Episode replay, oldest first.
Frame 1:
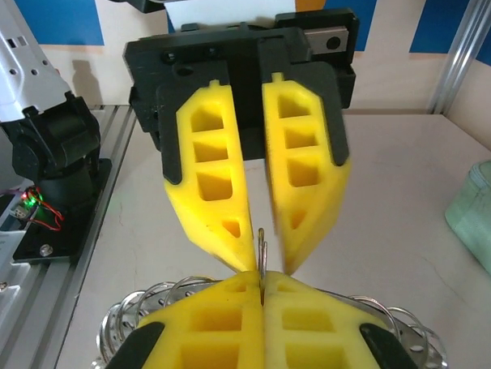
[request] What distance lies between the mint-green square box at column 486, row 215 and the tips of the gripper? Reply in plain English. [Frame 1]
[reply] My estimate: 40.3 cm.
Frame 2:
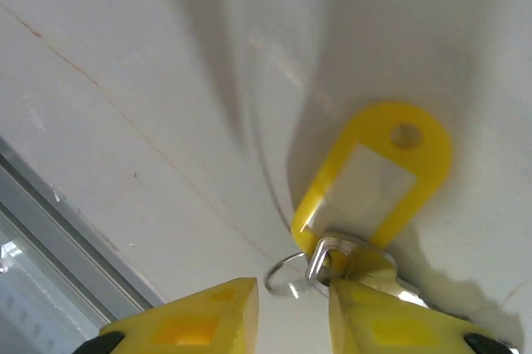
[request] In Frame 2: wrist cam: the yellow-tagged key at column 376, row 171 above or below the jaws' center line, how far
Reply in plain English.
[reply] The yellow-tagged key at column 376, row 171 is 3.6 cm up.
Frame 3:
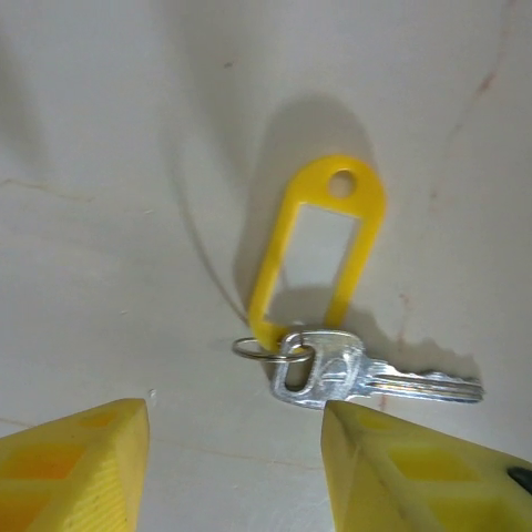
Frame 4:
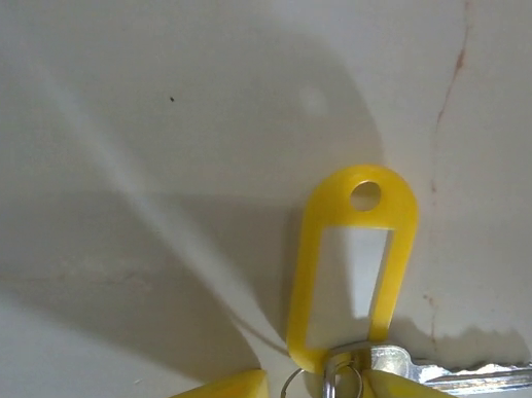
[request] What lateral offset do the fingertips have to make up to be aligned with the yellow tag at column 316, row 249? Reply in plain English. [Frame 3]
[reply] Estimate: 1.8 cm right.
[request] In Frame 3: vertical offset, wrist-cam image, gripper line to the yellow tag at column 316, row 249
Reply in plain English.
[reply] It's 3.1 cm up.
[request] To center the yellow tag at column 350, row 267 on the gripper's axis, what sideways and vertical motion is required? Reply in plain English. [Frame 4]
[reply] Slide 0.7 cm right and 3.1 cm up.
